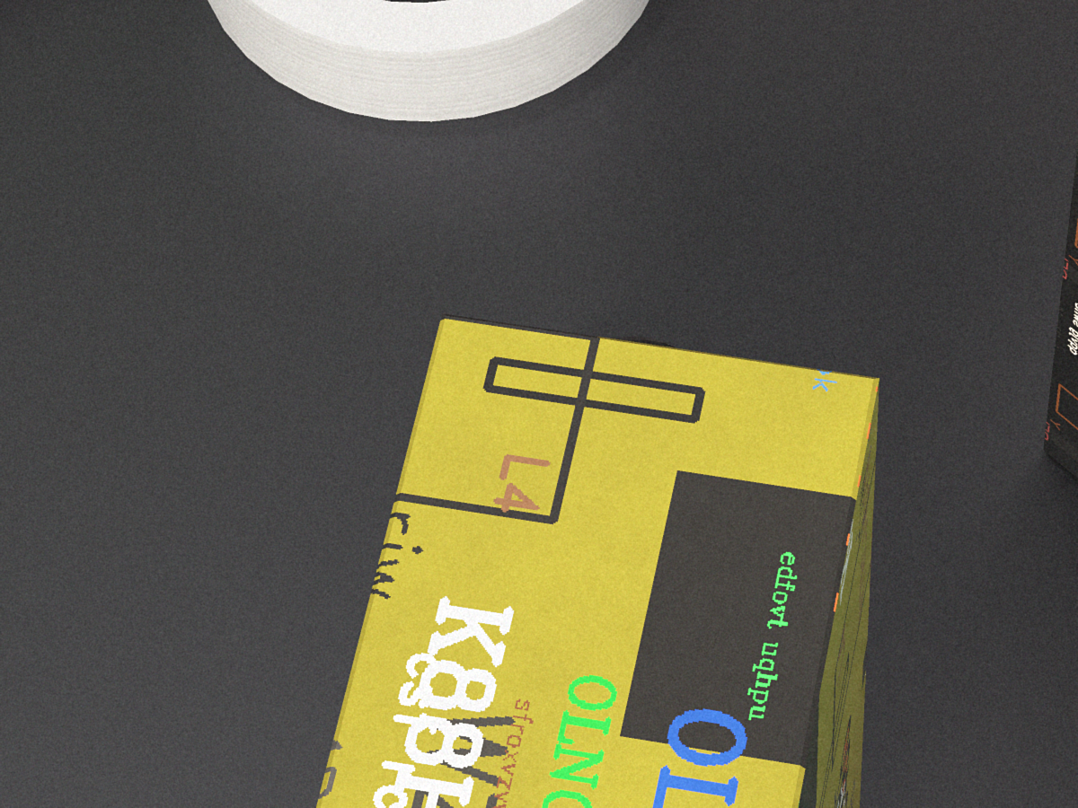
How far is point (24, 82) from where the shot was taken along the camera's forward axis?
875mm

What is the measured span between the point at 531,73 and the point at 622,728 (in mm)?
271

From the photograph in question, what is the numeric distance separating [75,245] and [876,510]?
17.3 centimetres

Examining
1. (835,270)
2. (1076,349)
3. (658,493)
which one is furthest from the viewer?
(835,270)

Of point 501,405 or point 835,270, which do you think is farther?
point 835,270

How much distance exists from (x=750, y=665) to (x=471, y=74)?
0.856ft

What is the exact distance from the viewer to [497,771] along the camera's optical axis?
2.004 ft

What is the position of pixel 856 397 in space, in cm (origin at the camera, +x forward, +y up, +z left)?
(64.1, 0.1, -4.9)

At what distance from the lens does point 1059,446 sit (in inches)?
31.87

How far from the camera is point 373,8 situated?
85.0 centimetres

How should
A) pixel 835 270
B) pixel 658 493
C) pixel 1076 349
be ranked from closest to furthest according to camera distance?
pixel 658 493
pixel 1076 349
pixel 835 270

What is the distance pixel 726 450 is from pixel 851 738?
0.306ft

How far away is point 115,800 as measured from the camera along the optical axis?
78.6cm

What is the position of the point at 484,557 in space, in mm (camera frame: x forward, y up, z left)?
(630, -23, 8)

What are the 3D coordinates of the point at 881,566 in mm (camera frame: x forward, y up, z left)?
(805, -31, -66)

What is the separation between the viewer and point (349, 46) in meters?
0.85

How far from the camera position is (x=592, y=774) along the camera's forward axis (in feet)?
2.00

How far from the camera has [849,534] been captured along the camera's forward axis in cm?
63.0

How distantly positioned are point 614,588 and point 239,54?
28.0 centimetres

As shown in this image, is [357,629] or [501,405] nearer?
[501,405]

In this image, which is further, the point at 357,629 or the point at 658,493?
the point at 357,629

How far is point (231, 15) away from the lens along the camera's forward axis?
0.87 metres

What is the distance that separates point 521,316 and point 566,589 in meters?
0.22
